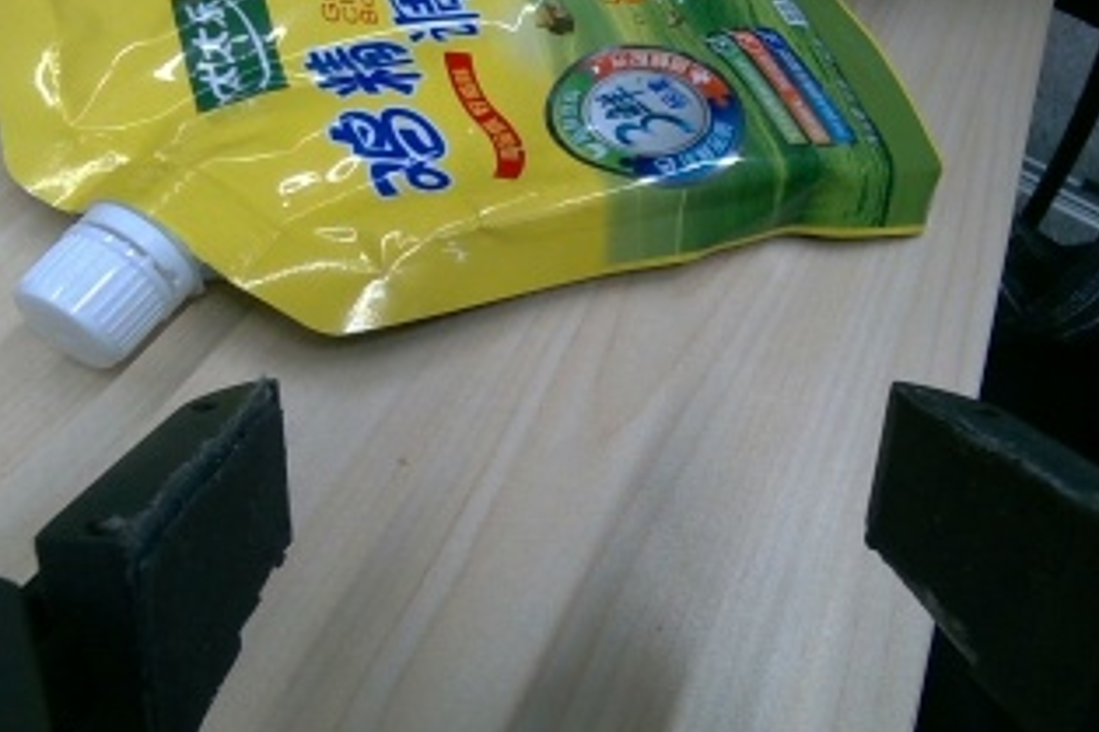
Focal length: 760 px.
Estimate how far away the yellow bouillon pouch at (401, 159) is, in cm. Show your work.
Real size ≈ 19.8 cm
Edge pixels: (8, 159), (936, 159)
Apparent size = 936 - 8 = 928 px
Distance from the camera = focal length * real size / apparent size = 760 * 19.8 / 928 = 16.2 cm
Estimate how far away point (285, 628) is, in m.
0.12
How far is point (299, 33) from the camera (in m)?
0.16
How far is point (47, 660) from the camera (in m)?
0.06
